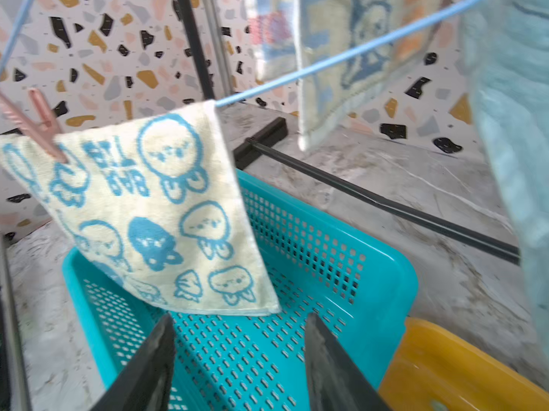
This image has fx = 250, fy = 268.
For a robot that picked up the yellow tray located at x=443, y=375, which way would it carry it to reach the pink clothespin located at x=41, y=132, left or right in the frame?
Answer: left
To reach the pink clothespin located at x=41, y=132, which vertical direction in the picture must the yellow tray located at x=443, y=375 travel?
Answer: up
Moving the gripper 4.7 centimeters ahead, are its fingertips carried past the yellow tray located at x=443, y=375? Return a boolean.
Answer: False
